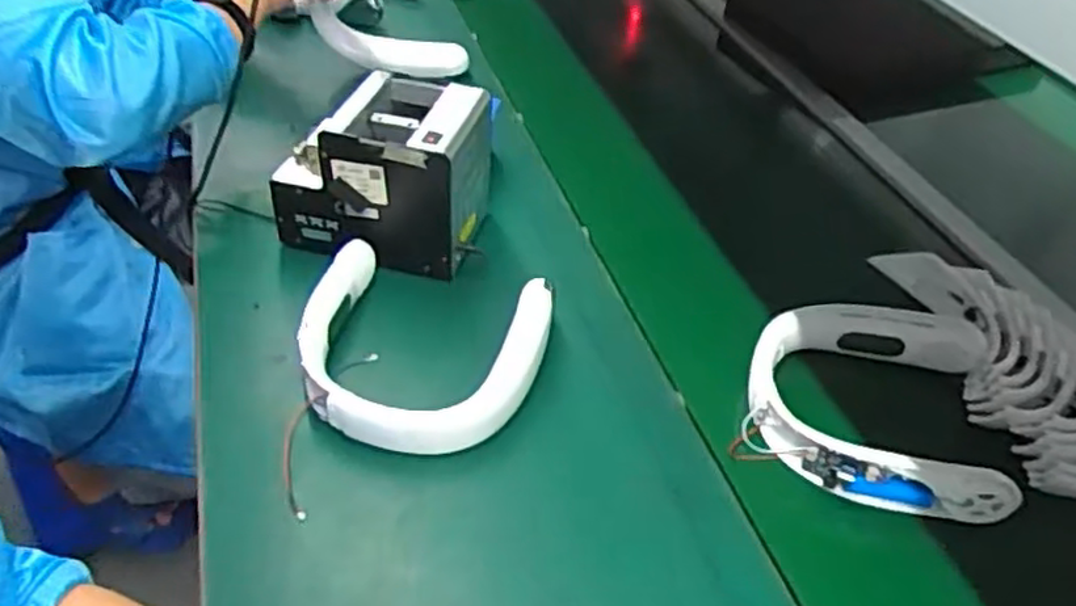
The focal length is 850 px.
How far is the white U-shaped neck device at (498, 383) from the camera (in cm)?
71.9
